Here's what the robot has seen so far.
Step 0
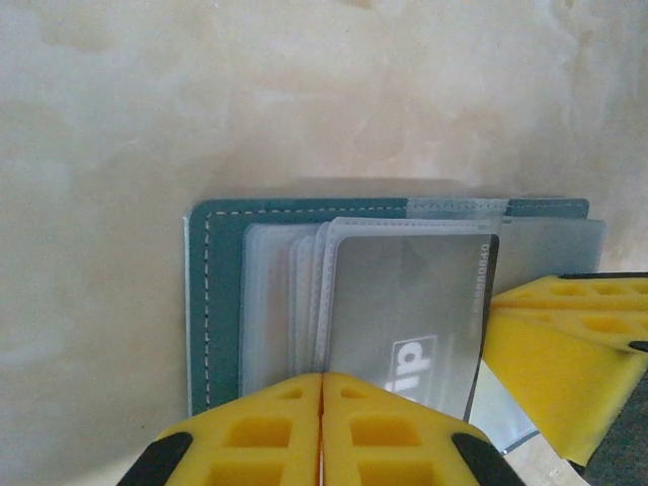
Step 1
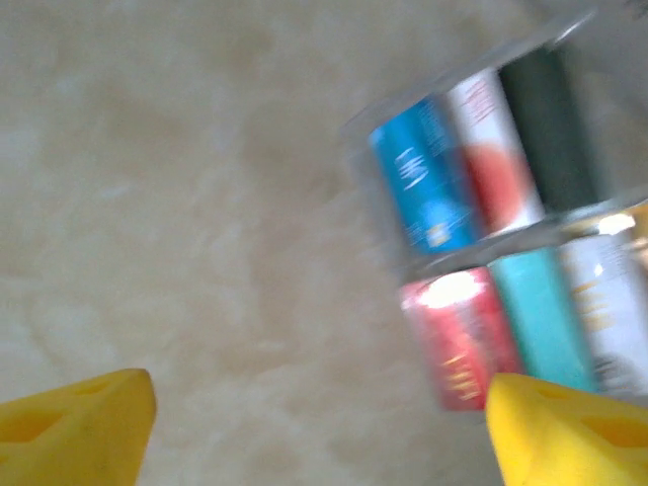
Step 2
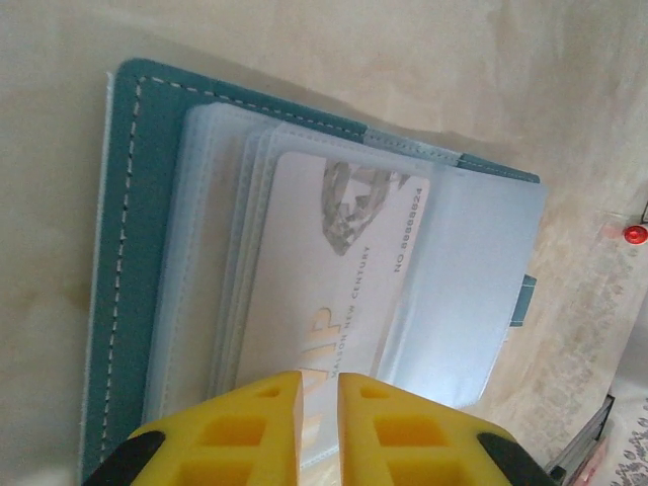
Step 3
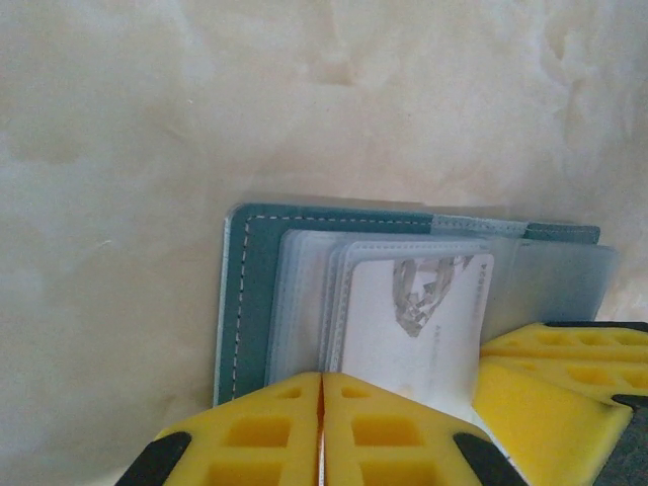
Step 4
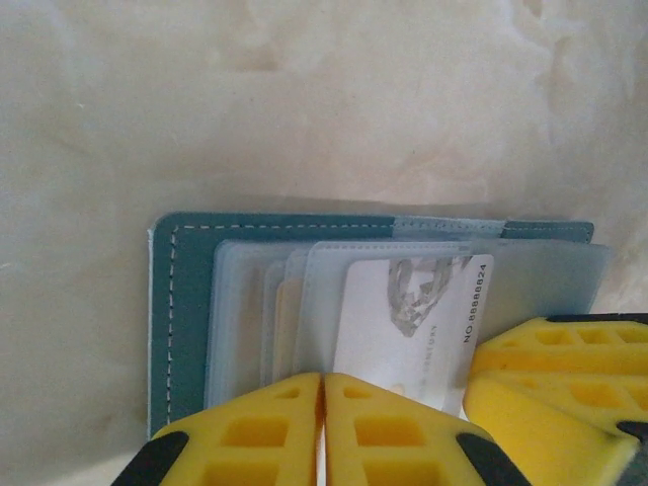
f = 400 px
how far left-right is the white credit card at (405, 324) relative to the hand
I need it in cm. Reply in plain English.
For the white credit card at (405, 324): 2.3 cm to the right.

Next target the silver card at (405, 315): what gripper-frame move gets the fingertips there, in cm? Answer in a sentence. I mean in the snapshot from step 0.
Shift 2.2 cm to the right, 1.0 cm up and 1.6 cm forward.

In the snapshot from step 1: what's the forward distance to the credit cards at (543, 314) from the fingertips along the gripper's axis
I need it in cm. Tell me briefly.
About 10.6 cm along the axis.

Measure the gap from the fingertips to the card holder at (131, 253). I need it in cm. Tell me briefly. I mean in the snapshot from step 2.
My estimate: 5.2 cm.

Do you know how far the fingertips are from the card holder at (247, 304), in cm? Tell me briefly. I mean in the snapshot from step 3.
2.8 cm.

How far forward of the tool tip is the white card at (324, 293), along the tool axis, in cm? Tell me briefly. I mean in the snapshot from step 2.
The white card at (324, 293) is 1.1 cm ahead.

